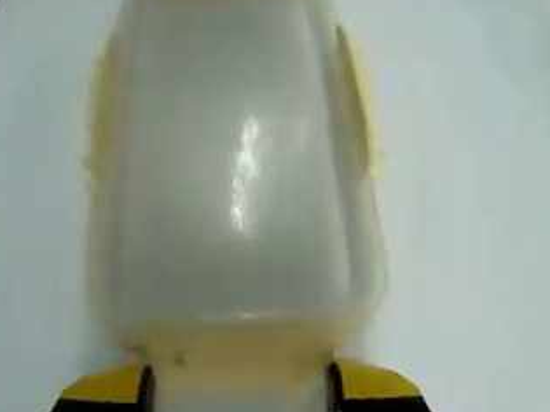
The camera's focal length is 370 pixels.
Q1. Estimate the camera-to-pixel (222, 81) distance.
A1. It's roughly 6.1 inches from the lens.

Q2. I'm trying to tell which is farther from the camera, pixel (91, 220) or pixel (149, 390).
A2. Probably pixel (91, 220).

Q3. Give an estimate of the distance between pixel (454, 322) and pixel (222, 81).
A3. It comes to 5.7 inches.

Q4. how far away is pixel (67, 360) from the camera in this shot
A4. That's 4.6 inches.

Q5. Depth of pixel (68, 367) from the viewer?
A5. Somewhere near 4.6 inches.

